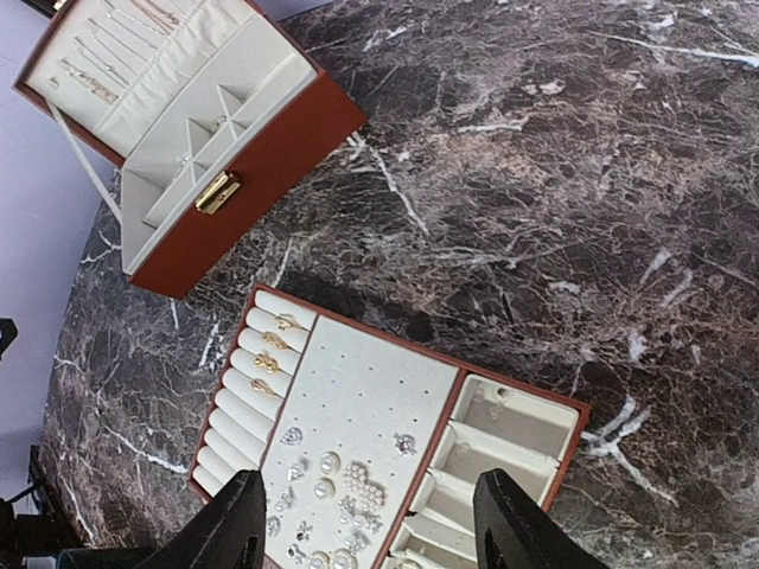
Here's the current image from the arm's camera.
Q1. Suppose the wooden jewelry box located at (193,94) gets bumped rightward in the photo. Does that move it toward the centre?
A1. yes

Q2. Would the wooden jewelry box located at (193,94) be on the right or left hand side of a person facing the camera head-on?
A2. right

